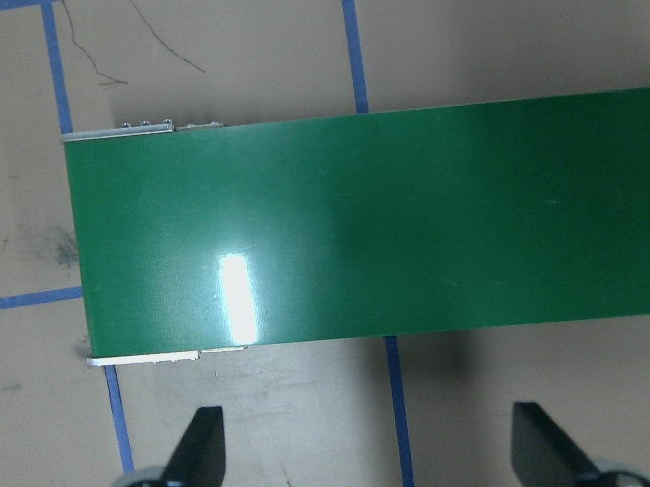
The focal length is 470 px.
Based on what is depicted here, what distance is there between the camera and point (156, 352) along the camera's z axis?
337mm

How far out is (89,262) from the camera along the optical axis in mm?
334

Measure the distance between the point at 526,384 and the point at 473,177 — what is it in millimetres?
191

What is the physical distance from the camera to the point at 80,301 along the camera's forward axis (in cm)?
40.4

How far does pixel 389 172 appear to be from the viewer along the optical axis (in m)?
0.33

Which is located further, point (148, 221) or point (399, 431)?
point (399, 431)

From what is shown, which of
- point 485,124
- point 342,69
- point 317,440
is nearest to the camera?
point 485,124

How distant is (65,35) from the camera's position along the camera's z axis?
386 millimetres

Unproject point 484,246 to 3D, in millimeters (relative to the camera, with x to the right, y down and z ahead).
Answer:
(111, 2, 327)

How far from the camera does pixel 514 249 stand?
327mm

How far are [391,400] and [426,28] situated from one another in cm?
30.6

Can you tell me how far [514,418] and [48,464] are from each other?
0.43 metres

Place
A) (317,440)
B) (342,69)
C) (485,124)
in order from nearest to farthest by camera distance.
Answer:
1. (485,124)
2. (342,69)
3. (317,440)

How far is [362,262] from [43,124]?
11.46 inches

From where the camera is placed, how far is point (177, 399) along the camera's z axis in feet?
1.34

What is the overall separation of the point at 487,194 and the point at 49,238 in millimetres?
356

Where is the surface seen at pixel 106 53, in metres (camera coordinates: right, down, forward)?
(-0.179, -0.156, 0.385)

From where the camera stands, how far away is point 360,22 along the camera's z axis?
1.231 ft

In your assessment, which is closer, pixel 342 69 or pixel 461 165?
pixel 461 165

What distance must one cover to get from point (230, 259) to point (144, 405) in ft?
0.57

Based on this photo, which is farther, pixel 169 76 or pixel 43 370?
pixel 43 370

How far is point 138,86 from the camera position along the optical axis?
1.268ft

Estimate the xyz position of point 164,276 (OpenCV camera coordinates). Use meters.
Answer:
(-0.114, 0.023, 0.334)
